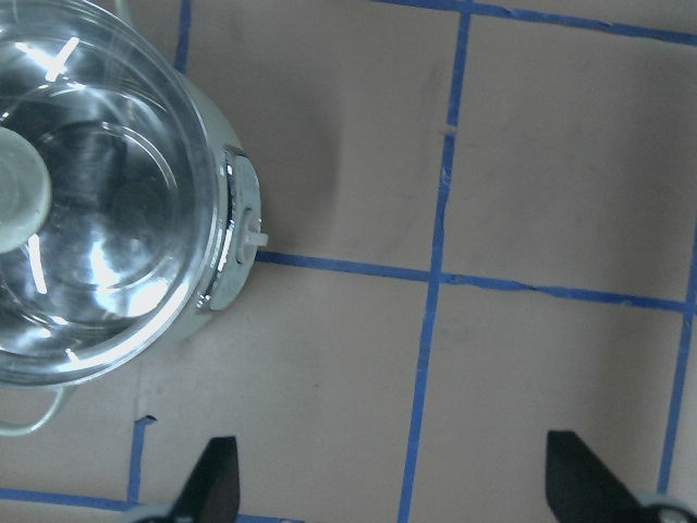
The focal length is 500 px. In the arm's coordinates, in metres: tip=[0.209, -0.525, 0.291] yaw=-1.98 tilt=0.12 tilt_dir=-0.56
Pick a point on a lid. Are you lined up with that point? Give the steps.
Lid: at (109, 252)
Going straight down, the gripper lands at: (360, 334)
Gap right in the image ~ -0.199 m
Gap up in the image ~ 0.074 m
Image right, in the arm's axes = (cos(yaw), sin(yaw)) = (cos(-1.98), sin(-1.98)) = (-0.398, -0.917)
Image up, in the arm's axes = (-sin(yaw), cos(yaw)) = (0.917, -0.398)
Move = gap right * image right + gap up * image up = -0.199 * (-0.398, -0.917) + 0.074 * (0.917, -0.398) = (0.147, 0.153) m
Goal = tip + move = (0.209, -0.525) + (0.147, 0.153) = (0.356, -0.372) m
Length of the move = sqrt(0.147**2 + 0.153**2) = 0.212 m
Lined up (within 0.02 m)? 0.212 >= 0.02, so no
